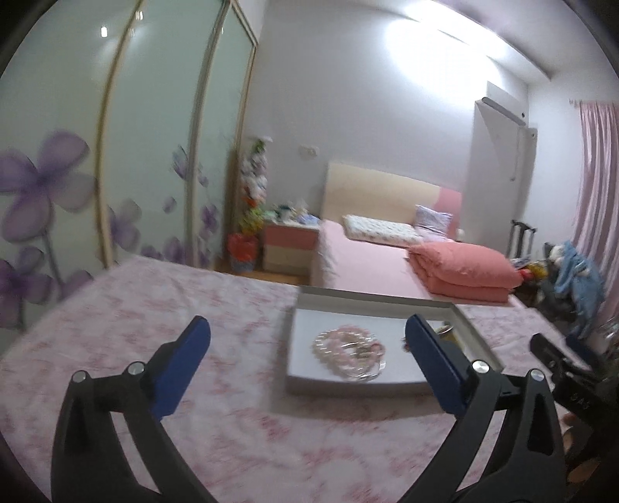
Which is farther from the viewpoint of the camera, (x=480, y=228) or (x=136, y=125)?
(x=480, y=228)

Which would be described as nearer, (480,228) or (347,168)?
(347,168)

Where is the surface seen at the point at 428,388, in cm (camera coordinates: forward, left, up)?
(23.5, -15.0, -17.1)

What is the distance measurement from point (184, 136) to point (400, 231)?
5.943 ft

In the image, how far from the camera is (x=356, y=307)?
0.423m

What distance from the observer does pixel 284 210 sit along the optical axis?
6.996 ft

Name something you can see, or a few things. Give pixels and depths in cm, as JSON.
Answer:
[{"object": "shallow grey tray", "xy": [348, 387], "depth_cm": 23.1}]

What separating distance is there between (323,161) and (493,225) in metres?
2.216

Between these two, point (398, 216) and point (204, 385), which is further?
point (398, 216)

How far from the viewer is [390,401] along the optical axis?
23.9 centimetres

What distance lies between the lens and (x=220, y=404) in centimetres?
20.7

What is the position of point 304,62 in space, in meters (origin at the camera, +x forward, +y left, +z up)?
(1.800, 0.049, 1.877)

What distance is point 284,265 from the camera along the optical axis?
2.115 metres

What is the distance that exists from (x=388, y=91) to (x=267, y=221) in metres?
1.766

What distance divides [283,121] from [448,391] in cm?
236.8

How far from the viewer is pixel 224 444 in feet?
0.530

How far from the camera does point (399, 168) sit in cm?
214.1

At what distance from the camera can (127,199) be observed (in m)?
0.803
